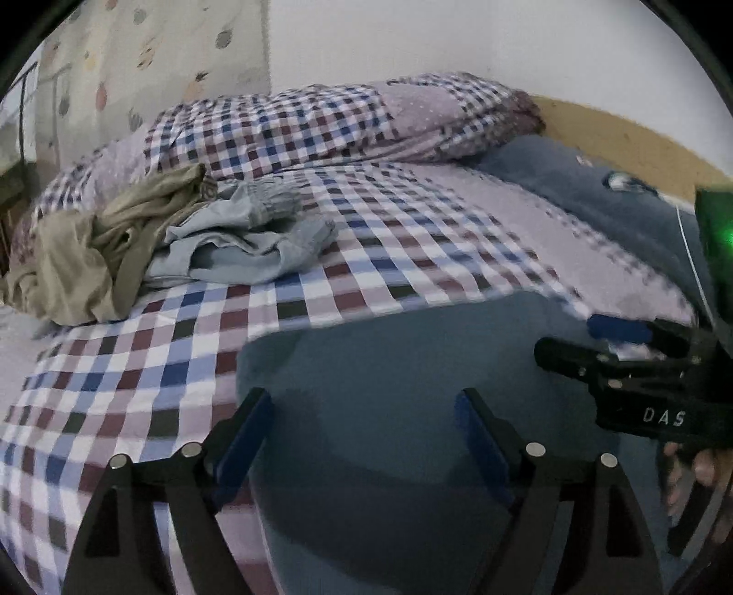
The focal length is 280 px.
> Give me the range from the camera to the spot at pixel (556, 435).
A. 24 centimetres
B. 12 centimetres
B
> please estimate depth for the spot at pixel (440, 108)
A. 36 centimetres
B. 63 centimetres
B
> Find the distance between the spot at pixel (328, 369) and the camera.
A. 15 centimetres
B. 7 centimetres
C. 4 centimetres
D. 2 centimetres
A
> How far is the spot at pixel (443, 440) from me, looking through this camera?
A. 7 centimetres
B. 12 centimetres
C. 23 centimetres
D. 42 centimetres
B
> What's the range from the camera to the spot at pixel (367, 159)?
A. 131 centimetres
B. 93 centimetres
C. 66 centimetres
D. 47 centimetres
C
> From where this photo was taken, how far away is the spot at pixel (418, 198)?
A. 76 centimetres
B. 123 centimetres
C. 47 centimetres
C
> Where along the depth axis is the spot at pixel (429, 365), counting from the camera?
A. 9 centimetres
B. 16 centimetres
B
